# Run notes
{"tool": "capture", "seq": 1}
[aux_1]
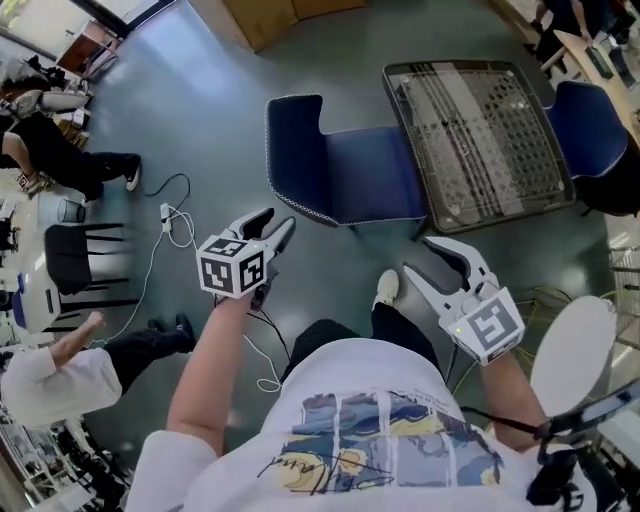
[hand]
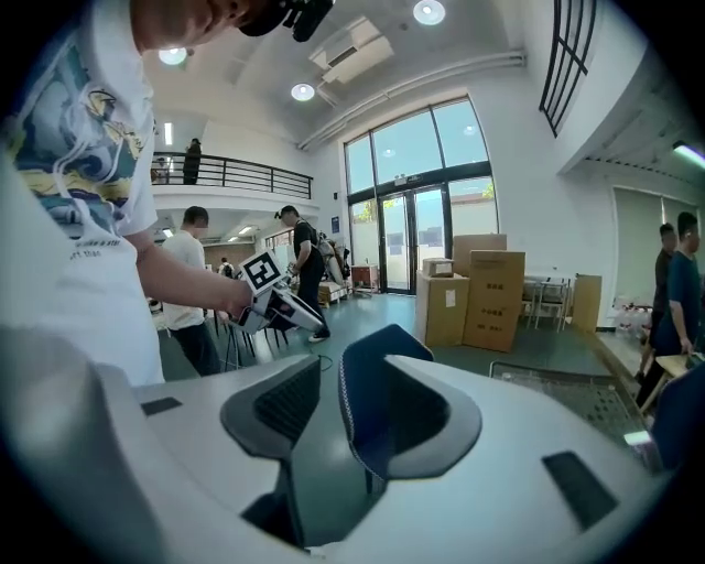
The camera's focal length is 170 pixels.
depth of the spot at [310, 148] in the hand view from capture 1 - 15.0 feet
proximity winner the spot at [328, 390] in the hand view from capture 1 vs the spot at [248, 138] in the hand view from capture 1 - the spot at [328, 390] in the hand view from capture 1
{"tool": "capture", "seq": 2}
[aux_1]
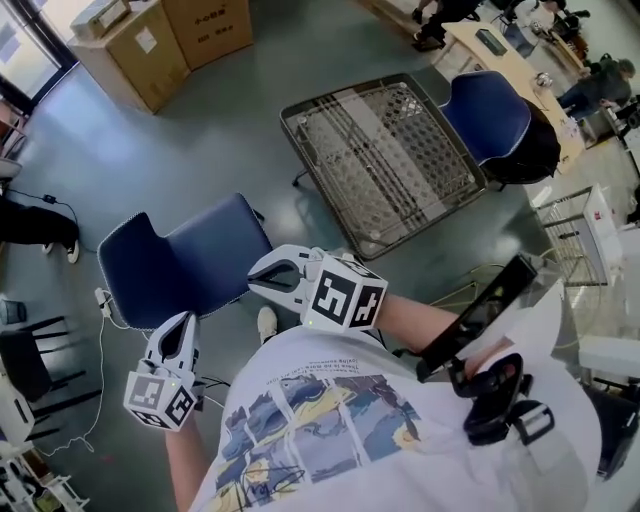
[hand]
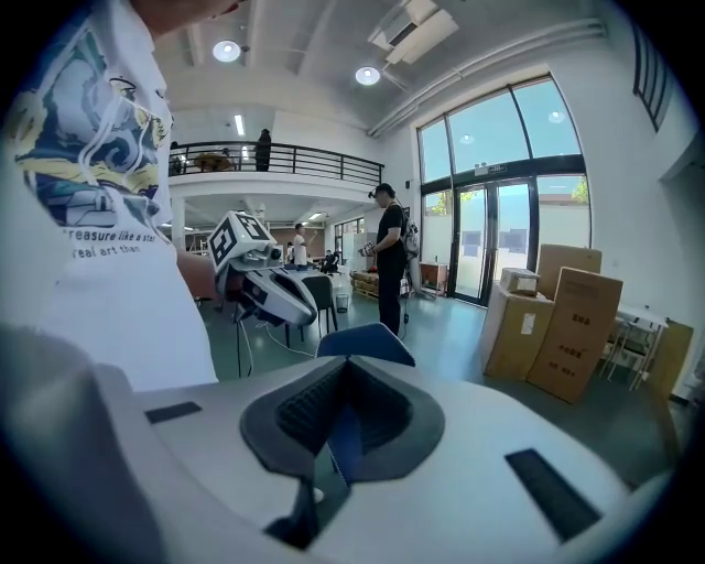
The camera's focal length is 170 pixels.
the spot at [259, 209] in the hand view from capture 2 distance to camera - 11.6 feet
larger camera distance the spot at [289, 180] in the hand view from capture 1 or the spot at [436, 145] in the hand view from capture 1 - the spot at [289, 180] in the hand view from capture 1
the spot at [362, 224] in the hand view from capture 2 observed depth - 20.5 feet
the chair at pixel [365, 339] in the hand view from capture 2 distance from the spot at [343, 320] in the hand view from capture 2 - 6.6 feet
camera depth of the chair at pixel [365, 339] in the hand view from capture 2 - 2.2 feet
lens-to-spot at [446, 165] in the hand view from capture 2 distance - 10.2 feet
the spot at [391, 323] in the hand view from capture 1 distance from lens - 8.3 feet
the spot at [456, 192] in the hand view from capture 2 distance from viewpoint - 10.0 feet
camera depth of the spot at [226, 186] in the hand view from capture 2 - 9.8 feet
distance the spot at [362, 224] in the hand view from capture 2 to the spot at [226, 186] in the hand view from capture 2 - 15.2 feet
